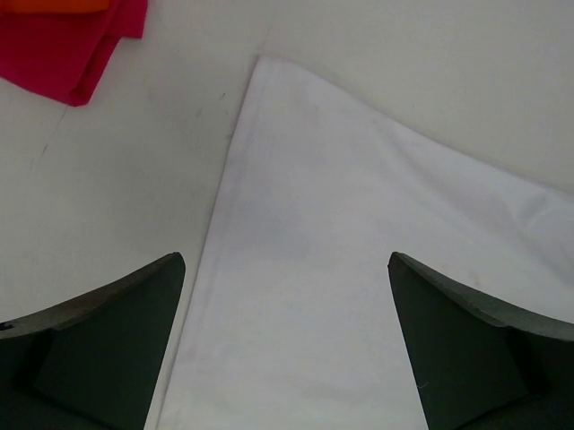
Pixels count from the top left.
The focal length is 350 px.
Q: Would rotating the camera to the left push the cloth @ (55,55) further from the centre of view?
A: no
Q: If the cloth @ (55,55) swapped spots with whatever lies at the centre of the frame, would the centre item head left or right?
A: left
